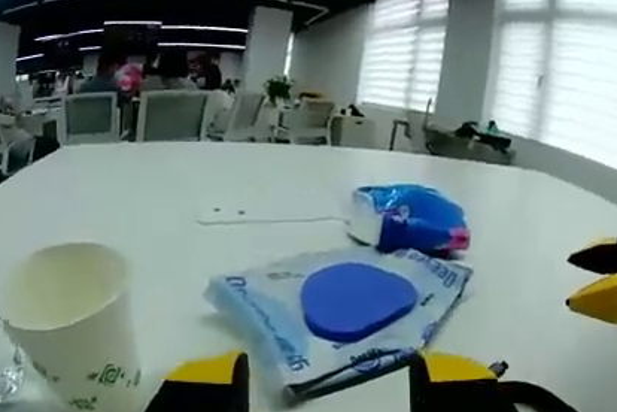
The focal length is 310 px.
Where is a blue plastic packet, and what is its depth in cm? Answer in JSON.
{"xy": [397, 217], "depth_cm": 35.2}
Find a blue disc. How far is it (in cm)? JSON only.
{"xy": [350, 300], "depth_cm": 24.4}
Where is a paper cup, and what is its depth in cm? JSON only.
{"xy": [79, 278], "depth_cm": 12.2}
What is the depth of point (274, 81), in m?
3.709
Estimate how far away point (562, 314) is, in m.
0.273
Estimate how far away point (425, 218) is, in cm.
37.4
